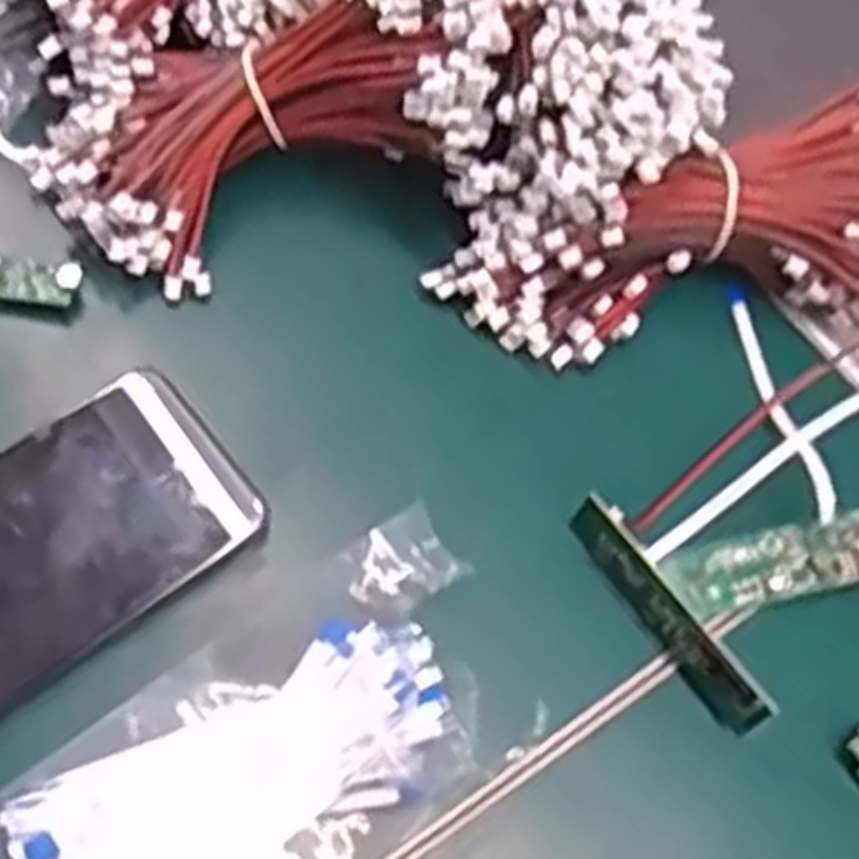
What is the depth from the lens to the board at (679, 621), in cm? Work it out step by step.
Edges: (578, 507), (759, 725)
True span across the view ≈ 8.9 cm
Span in the image = √((759 - 578)² + (725 - 507)²) = 283 px
Focal length ≈ 1280 px
Depth = focal length · true span / span in the image = 1280 · 8.9 / 283 = 40.3 cm
